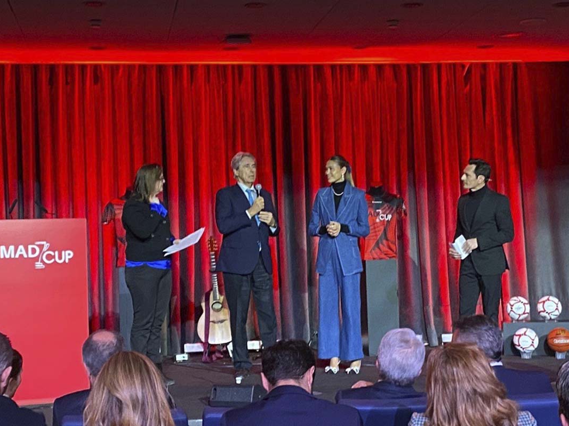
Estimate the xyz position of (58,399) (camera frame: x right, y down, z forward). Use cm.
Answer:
(-77, 63, 295)

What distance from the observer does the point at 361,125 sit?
861 centimetres

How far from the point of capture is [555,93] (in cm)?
884

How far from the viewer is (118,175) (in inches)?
324

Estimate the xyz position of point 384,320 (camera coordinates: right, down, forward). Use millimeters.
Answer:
(860, 932, 7500)

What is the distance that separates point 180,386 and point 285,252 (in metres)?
2.51

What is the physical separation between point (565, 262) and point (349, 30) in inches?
135

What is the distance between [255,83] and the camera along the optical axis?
8.55 meters

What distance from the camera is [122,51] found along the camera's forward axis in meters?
7.95

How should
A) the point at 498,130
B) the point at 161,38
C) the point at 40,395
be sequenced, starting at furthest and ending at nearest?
the point at 498,130 > the point at 161,38 > the point at 40,395

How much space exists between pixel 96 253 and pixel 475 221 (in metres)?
3.61

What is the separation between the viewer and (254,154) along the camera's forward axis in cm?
845

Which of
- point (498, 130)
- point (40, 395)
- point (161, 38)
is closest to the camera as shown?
point (40, 395)

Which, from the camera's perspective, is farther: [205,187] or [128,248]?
[205,187]

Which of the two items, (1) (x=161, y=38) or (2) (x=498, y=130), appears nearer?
(1) (x=161, y=38)

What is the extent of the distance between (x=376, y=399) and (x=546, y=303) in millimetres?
4767

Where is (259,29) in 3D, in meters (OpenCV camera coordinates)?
(-0.21, -1.53, 7.20)

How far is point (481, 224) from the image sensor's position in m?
6.38

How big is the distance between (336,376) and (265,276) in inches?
35.6

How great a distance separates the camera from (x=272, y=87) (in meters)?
8.60

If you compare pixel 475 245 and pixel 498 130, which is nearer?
pixel 475 245

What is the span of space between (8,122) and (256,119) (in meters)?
2.32

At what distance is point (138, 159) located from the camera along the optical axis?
823 centimetres
